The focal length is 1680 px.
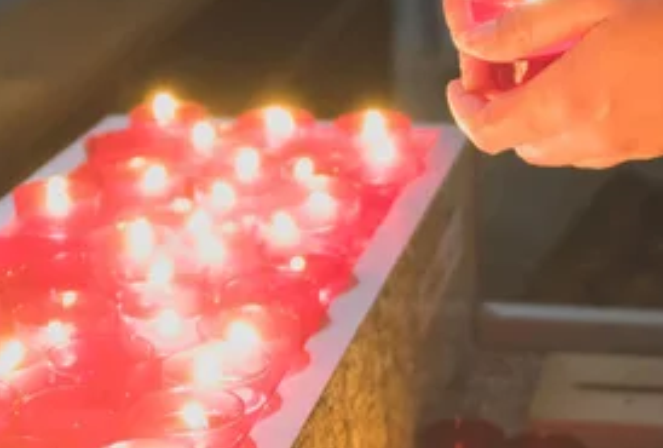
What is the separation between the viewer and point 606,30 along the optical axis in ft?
2.42

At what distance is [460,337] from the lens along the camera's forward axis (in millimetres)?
1662

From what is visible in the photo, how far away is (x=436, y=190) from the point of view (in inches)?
56.8

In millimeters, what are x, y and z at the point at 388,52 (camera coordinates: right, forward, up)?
(113, 3363, 344)

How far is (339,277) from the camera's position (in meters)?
1.25

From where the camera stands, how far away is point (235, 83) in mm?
2687

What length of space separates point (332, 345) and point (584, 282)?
2.42 meters

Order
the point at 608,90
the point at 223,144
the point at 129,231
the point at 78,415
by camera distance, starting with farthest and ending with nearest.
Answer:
the point at 223,144 → the point at 129,231 → the point at 78,415 → the point at 608,90

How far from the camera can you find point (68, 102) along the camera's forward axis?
163 cm

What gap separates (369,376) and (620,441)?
1.33ft

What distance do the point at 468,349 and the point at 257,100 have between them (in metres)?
0.89

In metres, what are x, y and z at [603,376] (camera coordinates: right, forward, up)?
(0.27, 1.64, -0.15)

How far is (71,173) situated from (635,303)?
2.13m

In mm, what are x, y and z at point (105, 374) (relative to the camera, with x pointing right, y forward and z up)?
(-147, 1120, -98)

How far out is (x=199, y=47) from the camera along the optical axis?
8.29ft

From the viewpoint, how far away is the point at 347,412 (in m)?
1.17

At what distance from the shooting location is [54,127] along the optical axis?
69.1 inches

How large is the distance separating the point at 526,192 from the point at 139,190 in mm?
2395

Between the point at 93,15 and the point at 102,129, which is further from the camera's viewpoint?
the point at 93,15

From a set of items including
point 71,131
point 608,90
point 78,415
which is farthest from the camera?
point 71,131

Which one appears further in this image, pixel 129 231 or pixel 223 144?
pixel 223 144

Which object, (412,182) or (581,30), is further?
(412,182)

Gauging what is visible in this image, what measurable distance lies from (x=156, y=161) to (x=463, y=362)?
415 mm
